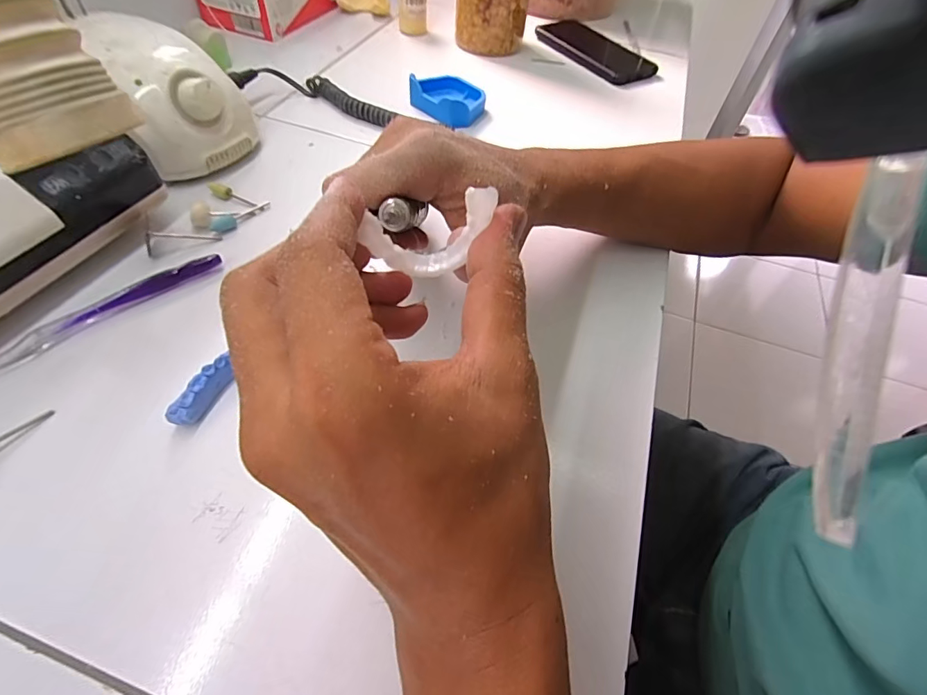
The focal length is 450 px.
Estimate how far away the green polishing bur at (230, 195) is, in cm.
35.7
